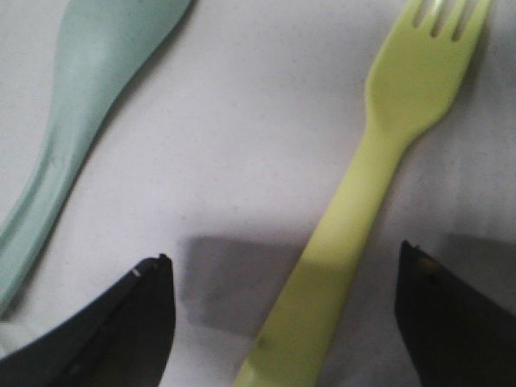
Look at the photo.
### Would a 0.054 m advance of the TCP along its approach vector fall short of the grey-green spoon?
No.

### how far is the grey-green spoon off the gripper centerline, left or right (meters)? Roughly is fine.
Left 0.05 m.

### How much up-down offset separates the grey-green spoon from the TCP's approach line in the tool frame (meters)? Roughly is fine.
Up 0.07 m.

